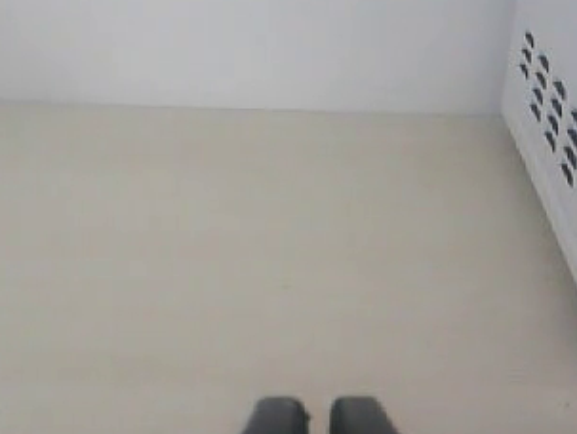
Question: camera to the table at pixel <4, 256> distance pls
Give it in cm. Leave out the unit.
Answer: 49.6

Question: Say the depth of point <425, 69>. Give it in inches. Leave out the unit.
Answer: 25.0

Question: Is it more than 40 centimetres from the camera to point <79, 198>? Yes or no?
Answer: Yes.

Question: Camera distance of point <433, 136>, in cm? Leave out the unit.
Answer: 63.9

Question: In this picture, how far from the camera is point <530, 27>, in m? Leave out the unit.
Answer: 0.542

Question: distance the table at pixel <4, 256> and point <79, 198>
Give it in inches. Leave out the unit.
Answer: 2.7

